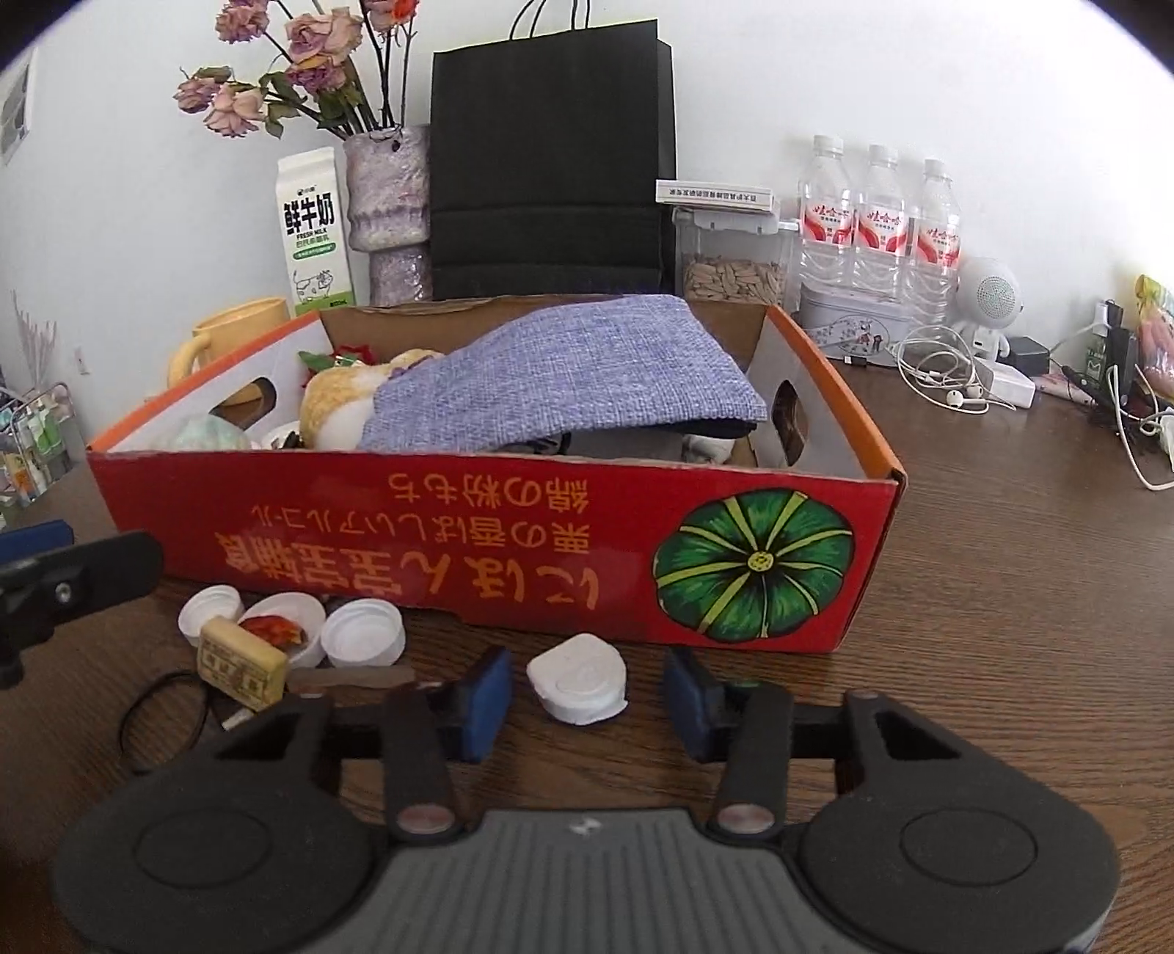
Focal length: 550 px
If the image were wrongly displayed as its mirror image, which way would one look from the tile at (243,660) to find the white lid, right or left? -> left
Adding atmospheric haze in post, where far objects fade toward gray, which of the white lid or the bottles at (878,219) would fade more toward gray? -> the bottles
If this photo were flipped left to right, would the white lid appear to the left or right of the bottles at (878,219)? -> right
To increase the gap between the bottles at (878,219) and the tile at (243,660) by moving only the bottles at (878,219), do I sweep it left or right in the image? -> right
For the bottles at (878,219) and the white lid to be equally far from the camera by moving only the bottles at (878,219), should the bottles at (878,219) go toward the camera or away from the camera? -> toward the camera
